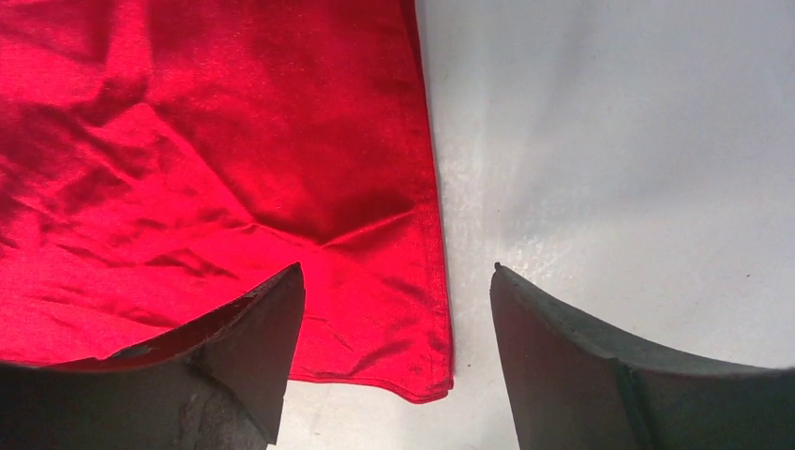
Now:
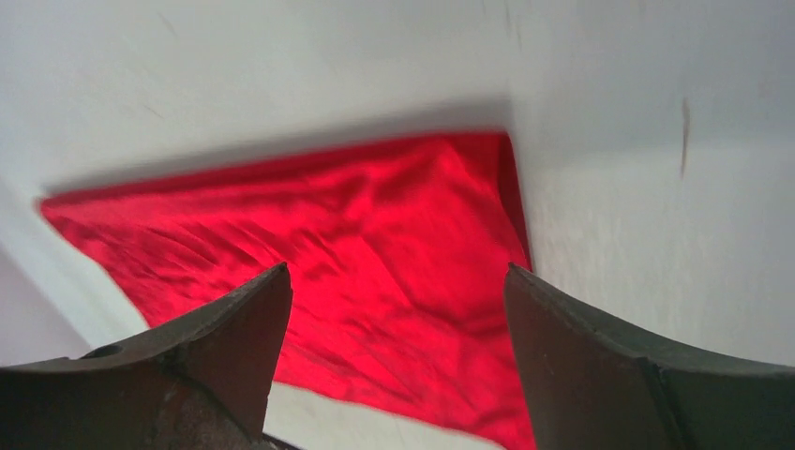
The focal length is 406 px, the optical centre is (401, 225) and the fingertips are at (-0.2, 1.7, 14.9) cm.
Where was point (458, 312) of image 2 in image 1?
[323, 221]
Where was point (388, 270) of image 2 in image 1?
[211, 168]
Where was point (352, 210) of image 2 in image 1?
[120, 65]
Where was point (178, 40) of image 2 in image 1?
out of view
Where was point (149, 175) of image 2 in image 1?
out of view
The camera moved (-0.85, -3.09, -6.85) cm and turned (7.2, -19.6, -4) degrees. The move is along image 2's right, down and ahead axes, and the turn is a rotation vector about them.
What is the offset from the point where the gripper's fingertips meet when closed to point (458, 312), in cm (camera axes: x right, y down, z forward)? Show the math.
Same point in image 1: (323, 221)
Lens distortion: small
Without the rotation = (323, 221) rotated by (-7.2, 19.6, 4) degrees = (462, 272)
Parallax in y = 272 - 312 = -40 px
Pixels from centre = 272 - 225 = 47 px
Depth = (focal length · move down - pixels from centre · move ahead) / parallax = (406 · (-3.09) - 47 · (-6.85)) / (-40) = (-1254.54 - (-321.95)) / (-40) = -932.59 / (-40) = 23.3 cm
Right of the camera = (x - centre x) · depth / focal length = (458 - 401) · 23.3 / 406 = 3.3 cm
Down from the camera = (y - centre y) · depth / focal length = (312 - 225) · 23.3 / 406 = 5.0 cm
Offset = (right, down, depth) - fingertips = (3.3, 5.0, 23.3) - (-0.2, 1.7, 14.9) = (3.5, 3.3, 8.4) cm
If I closed now, would that point be between the fingertips? no
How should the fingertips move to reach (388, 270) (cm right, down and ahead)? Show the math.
Same point in image 1: (211, 168)
Lens distortion: small
Without the rotation = (211, 168) rotated by (-7.2, 19.6, 4) degrees = (365, 215)
Parallax in y = 215 - 270 = -55 px
Pixels from centre = 215 - 225 = -10 px
Depth = (focal length · move down - pixels from centre · move ahead) / parallax = (406 · (-3.09) - (-10) · (-6.85)) / (-55) = (-1254.54 - 68.5) / (-55) = -1323.04 / (-55) = 24.1 cm
Right of the camera = (x - centre x) · depth / focal length = (388 - 401) · 24.1 / 406 = -0.8 cm
Down from the camera = (y - centre y) · depth / focal length = (270 - 225) · 24.1 / 406 = 2.7 cm
Offset = (right, down, depth) - fingertips = (-0.8, 2.7, 24.1) - (-0.2, 1.7, 14.9) = (-0.6, 1.0, 9.2) cm
If I closed now, would that point be between the fingertips? no
